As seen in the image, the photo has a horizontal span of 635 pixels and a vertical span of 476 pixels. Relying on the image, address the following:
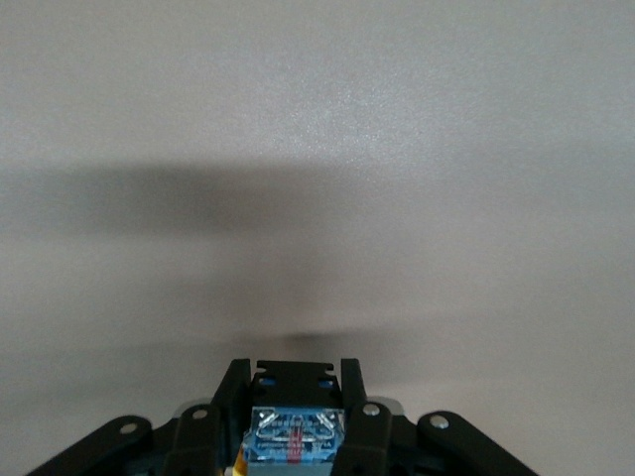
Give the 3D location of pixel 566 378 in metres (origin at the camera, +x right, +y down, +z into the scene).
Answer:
(0.126, 0.071, 0.194)

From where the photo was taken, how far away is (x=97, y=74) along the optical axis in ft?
0.486

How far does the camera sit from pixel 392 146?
0.163 metres

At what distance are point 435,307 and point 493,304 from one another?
0.095 ft

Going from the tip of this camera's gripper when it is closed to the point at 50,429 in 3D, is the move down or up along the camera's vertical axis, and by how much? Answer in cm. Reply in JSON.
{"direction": "down", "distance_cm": 2.9}

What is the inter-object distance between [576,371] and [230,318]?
176 millimetres

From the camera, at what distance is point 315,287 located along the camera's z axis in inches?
6.82

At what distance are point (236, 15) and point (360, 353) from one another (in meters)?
0.154

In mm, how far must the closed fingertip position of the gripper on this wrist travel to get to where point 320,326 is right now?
26

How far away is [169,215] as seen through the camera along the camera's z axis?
0.162 m

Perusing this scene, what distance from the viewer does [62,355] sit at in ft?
0.557

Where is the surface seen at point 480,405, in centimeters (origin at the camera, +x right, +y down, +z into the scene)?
(8.2, 8.4, 19.3)

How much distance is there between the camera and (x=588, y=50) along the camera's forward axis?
0.162m

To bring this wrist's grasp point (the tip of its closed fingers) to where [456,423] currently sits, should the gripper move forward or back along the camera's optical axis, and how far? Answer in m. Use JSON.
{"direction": "back", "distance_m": 0.057}

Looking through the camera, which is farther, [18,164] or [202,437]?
[18,164]

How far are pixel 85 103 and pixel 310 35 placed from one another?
3.64 inches

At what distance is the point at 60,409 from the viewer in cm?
17.5

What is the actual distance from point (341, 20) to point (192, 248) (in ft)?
0.366

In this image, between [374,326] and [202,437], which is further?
[374,326]

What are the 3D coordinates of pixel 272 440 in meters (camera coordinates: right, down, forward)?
(-0.017, 0.071, 0.134)

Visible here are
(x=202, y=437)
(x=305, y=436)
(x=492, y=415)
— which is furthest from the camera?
(x=492, y=415)

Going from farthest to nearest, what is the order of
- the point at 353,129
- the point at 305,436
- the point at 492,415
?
1. the point at 492,415
2. the point at 353,129
3. the point at 305,436

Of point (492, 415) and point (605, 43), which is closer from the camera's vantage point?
point (605, 43)

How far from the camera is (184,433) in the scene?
10.5cm

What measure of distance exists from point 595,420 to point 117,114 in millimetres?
274

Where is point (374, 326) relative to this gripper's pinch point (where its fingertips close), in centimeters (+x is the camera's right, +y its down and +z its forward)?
(3.6, -1.9, 1.6)

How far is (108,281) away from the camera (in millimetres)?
165
